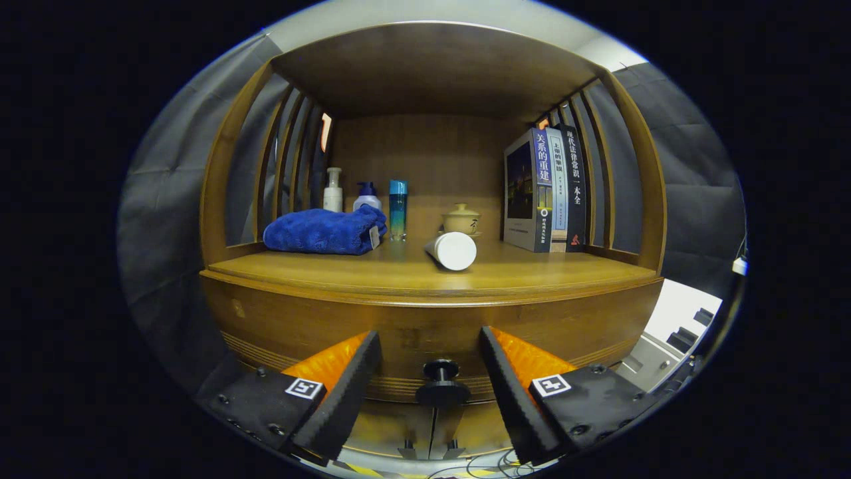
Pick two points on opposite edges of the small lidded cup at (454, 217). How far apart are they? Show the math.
Actual size ≈ 7.3 cm
Opposite edges: (442, 216), (478, 220)
Size in pixels = √((478 − 442)² + (220 − 216)²) = 36 px
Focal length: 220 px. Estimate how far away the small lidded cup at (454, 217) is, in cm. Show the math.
Depth = focal length × actual size ÷ size in pixels = 220 × 7.3 ÷ 36 = 44.6 cm
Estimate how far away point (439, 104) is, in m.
0.428
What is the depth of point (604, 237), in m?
0.269
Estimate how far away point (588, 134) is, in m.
0.268
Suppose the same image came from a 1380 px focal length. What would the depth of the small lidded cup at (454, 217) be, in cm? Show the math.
Depth = focal length × actual size ÷ size in pixels = 1380 × 7.3 ÷ 36 = 279.8 cm
